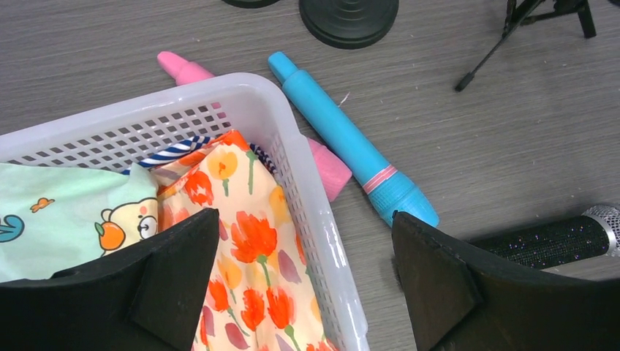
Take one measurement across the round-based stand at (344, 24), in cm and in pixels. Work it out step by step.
Actual span ≈ 9.5 cm
Edge pixels: (305, 24), (392, 24)
Span in the image = 392 - 305 = 87 px
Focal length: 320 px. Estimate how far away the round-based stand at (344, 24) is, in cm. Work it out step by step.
Depth = focal length × actual span / span in the image = 320 × 9.5 / 87 = 34.9 cm
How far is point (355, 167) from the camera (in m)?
0.298
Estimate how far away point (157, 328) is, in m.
0.089
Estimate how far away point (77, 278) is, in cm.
6.7
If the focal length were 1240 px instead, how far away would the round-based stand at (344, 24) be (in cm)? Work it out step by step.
Depth = focal length × actual span / span in the image = 1240 × 9.5 / 87 = 135.4 cm
